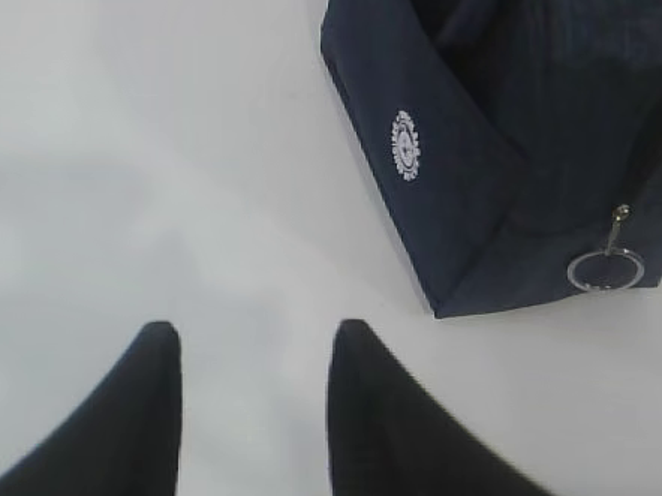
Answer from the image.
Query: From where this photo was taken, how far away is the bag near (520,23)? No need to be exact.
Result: Roughly 25 cm.
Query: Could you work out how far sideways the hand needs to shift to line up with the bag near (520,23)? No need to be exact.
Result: 9 cm right.
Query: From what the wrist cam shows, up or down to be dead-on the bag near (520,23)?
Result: Up.
